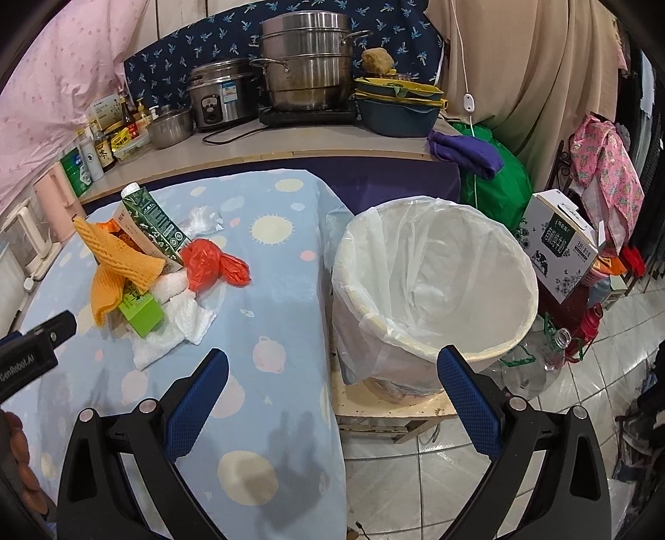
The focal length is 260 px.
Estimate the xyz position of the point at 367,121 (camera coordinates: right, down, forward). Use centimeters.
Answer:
(8.6, -40.8, 57.4)

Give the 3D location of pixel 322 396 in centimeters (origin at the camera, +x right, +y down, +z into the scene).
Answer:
(-1.1, 10.8, 22.0)

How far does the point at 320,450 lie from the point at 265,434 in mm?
49

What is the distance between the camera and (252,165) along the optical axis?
1.684 feet

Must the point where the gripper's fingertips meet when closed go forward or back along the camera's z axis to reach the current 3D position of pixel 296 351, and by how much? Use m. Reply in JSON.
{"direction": "forward", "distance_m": 0.113}

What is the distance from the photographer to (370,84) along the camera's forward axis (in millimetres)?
474

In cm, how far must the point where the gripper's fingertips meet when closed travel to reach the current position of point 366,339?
12.0

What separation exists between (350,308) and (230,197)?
1.044ft

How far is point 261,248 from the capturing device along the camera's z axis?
13.21 inches

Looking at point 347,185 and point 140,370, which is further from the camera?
point 347,185

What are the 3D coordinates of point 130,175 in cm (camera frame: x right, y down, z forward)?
(-61.4, -31.3, 55.0)

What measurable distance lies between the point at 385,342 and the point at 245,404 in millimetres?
139

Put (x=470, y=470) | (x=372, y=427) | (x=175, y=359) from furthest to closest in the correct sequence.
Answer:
(x=470, y=470) → (x=372, y=427) → (x=175, y=359)

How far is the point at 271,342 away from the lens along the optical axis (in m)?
0.25

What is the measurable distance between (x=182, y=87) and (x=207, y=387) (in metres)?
1.32

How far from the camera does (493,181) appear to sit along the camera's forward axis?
2.000 ft

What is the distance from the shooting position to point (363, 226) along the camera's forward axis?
0.32m

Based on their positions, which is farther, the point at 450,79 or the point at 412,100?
the point at 450,79

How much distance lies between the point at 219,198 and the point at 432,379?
1.454ft

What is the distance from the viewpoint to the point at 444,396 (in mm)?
407

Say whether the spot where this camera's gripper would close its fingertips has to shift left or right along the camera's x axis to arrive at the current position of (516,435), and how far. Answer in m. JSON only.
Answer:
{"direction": "right", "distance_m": 0.051}

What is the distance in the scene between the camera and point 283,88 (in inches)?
21.96

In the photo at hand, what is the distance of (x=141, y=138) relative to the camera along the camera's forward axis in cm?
65.0

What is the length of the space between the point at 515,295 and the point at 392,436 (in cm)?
72.4

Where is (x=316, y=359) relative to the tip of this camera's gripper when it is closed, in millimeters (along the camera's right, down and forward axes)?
(-18, 42, 112)

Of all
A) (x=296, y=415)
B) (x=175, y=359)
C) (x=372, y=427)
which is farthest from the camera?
(x=372, y=427)
